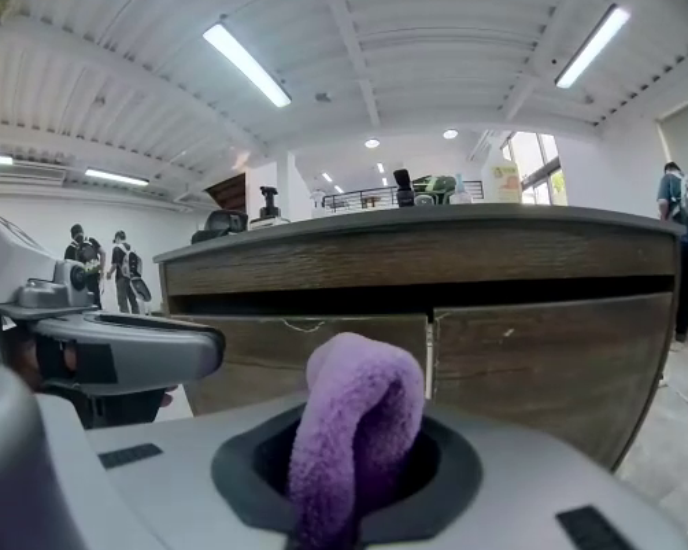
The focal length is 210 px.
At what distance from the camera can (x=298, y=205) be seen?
364.6 cm

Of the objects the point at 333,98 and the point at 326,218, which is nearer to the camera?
the point at 326,218

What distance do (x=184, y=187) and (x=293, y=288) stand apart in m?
5.243

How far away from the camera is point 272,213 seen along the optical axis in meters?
0.424

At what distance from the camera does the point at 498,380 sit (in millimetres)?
164

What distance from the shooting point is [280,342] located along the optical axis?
22.1 cm

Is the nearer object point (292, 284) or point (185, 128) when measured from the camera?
point (292, 284)

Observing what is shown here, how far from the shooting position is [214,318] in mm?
245

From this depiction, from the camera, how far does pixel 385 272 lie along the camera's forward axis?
185mm

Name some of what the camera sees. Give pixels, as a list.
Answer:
- cloth [358,416]

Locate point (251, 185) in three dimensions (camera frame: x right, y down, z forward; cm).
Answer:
(-173.1, -168.3, 358.7)

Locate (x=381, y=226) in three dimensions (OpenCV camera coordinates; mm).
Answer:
(34, -43, 182)

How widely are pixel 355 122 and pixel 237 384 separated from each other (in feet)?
11.452

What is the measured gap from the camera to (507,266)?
0.510ft

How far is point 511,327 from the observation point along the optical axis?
0.159m

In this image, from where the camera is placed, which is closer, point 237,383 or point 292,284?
point 292,284

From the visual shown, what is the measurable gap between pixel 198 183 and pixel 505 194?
4980mm

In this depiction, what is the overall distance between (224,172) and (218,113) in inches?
58.03
